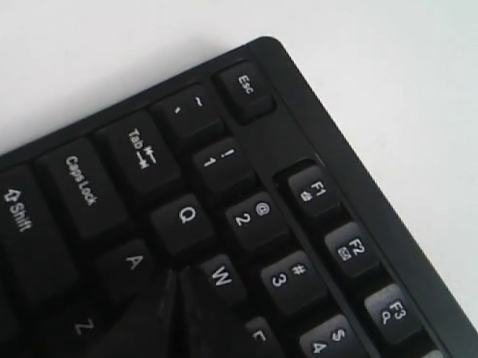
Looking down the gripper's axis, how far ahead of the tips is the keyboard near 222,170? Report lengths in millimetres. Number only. 29
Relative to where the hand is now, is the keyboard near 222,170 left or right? right
